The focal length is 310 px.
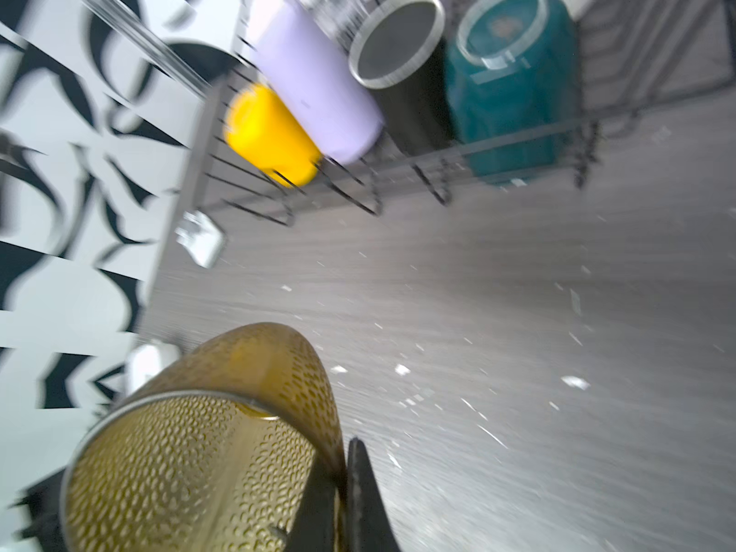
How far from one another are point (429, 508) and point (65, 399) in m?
0.716

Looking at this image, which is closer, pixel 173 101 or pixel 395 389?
pixel 395 389

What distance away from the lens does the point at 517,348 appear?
0.880ft

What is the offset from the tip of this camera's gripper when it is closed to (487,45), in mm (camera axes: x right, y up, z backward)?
(81, 181, -102)

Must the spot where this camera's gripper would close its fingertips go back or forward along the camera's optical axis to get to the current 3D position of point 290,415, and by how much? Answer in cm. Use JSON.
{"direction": "back", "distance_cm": 1.8}

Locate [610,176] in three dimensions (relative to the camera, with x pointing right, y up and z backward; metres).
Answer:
(0.194, 0.075, -0.271)

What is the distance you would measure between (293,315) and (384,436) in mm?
178

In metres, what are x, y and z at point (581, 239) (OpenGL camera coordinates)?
(0.171, 0.027, -0.268)

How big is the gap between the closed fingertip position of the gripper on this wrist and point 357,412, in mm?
241

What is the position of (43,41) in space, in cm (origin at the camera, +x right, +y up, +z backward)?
(-59.4, 40.4, -51.4)

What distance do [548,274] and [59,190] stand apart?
2.625 feet

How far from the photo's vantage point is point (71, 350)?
56.3 centimetres

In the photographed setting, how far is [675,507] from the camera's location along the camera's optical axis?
0.206 meters

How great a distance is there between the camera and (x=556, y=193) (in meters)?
0.285

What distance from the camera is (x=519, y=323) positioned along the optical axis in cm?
27.2

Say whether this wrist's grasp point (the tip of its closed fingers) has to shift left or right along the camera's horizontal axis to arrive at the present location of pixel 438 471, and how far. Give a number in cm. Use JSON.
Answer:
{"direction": "right", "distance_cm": 6.9}

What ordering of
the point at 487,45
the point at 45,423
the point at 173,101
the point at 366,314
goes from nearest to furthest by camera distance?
the point at 487,45 < the point at 366,314 < the point at 45,423 < the point at 173,101

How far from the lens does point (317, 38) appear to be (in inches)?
11.07

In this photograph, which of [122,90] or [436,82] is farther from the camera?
[122,90]

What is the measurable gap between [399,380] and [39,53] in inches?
32.08

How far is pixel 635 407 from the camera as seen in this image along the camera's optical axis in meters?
0.226

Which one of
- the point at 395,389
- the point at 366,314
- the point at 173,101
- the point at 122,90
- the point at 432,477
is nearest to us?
the point at 432,477

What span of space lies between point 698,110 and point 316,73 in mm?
303

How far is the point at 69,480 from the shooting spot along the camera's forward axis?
75mm

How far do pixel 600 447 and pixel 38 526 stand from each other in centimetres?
53.1

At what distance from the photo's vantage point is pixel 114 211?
2.030 feet
